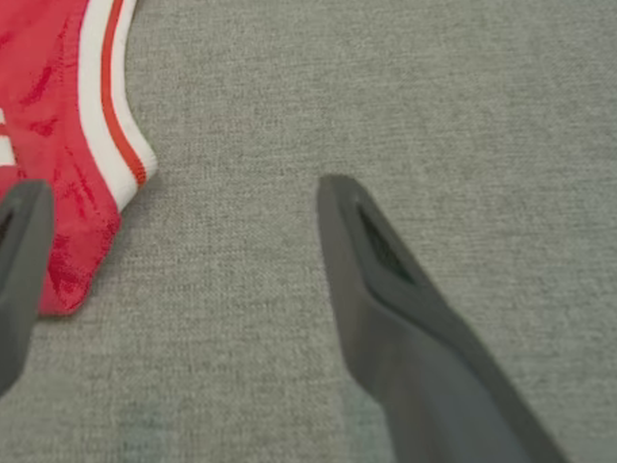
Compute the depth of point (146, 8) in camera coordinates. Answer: 23.2 cm
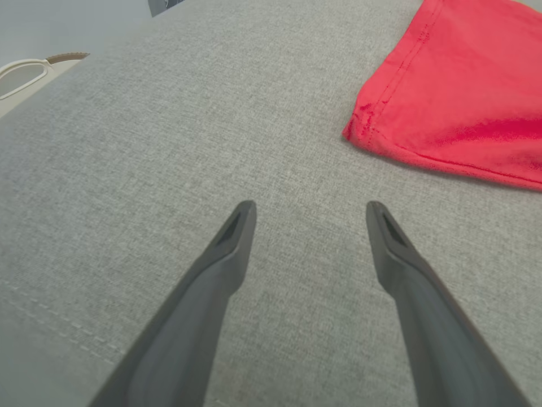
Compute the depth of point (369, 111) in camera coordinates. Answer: 15.2 cm
